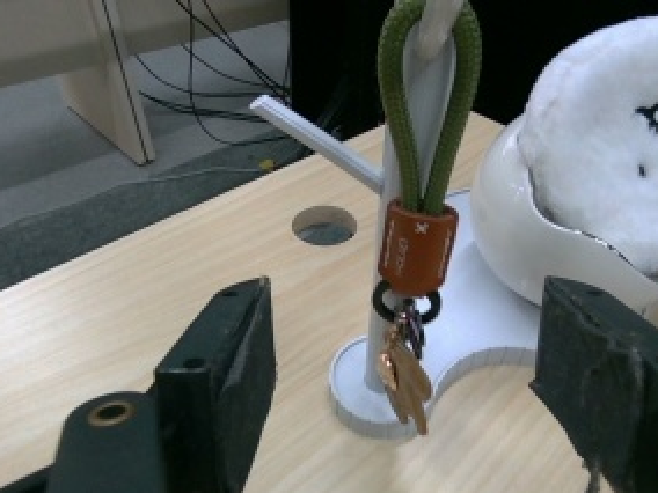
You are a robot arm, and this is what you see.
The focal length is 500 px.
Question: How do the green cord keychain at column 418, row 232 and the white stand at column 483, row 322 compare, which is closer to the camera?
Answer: The green cord keychain.

